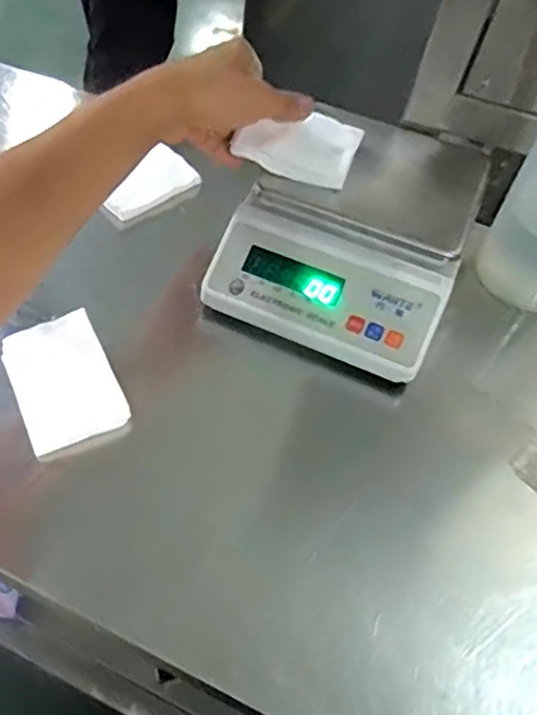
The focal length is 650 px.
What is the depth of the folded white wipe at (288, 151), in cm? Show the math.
Edges: (234, 133), (346, 177)
Real span ≈ 10.1 cm
Apparent span = √((346 − 234)² + (177 − 133)²) = 120 px
Depth = focal length × real span ÷ apparent span = 650 × 10.1 ÷ 120 = 54.7 cm
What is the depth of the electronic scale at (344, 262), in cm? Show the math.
Edges: (392, 126), (303, 347)
Real span ≈ 21.1 cm
Apparent span = √((392 − 303)² + (347 − 126)²) = 238 px
Depth = focal length × real span ÷ apparent span = 650 × 21.1 ÷ 238 = 57.6 cm
